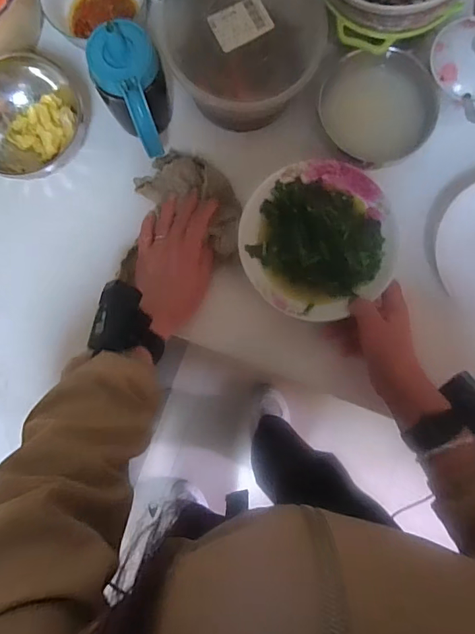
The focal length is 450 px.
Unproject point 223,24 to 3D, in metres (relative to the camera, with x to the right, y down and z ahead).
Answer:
(-0.014, -0.295, 0.452)

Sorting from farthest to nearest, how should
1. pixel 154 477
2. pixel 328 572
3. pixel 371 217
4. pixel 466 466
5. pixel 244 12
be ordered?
pixel 154 477 > pixel 371 217 > pixel 244 12 > pixel 466 466 > pixel 328 572

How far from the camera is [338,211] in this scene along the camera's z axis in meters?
0.510

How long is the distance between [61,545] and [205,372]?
101.9 cm

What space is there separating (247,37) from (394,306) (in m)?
0.316

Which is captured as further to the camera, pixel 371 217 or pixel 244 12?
pixel 371 217

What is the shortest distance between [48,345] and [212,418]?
85.1 centimetres

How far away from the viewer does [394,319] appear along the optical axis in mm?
473

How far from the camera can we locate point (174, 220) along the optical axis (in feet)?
1.686

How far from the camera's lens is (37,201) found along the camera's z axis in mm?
548

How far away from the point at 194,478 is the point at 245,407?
26.2 cm

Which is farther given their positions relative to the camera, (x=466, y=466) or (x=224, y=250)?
(x=224, y=250)

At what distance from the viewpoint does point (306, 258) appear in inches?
19.77

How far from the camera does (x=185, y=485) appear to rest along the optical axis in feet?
4.389

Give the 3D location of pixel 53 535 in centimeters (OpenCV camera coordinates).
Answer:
(-11.8, 14.0, 28.6)

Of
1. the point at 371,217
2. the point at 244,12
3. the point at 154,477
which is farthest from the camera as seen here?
the point at 154,477

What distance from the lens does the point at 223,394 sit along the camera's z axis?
133.1 centimetres

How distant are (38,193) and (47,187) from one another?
0.55 inches

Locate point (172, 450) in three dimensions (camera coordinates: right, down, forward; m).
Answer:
(-0.194, 0.397, 1.337)

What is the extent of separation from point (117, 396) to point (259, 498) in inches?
42.48

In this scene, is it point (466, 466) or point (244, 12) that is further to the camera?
point (244, 12)

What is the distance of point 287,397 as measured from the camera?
132.7 cm

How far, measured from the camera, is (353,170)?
20.01 inches
